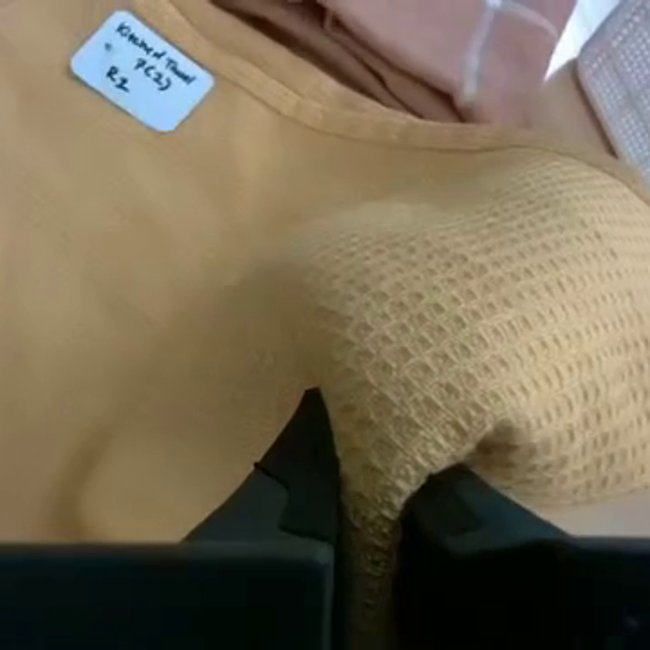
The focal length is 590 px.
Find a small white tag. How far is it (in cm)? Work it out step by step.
Position in the image: (134, 69)
Endpoints: (93, 36), (191, 111)
Size in pixels = √((191 - 93)² + (111 - 36)²) = 123 px
Actual size ≈ 5.0 cm
Distance = focal length × actual size / size in pixels = 590 × 5.0 / 123 = 24.0 cm
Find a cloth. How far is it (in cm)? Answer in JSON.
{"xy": [26, 354], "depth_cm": 20.5}
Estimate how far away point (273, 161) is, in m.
0.24
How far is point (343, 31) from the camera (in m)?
0.27
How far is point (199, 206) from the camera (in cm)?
23.5
